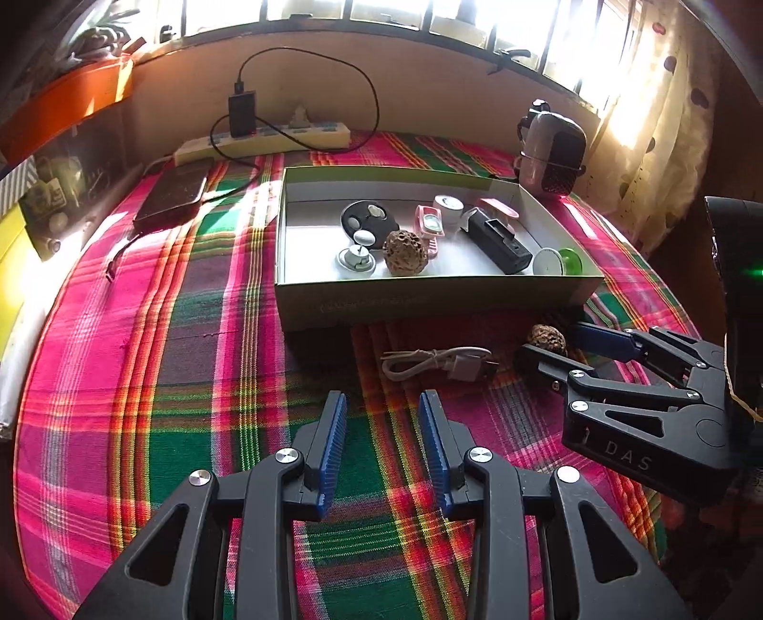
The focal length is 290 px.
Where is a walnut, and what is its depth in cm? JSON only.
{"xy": [406, 257], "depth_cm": 17.4}
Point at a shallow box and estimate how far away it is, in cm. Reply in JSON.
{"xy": [316, 294], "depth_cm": 13.6}
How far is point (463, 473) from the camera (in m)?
0.073
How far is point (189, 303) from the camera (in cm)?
15.7
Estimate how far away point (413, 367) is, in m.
0.143
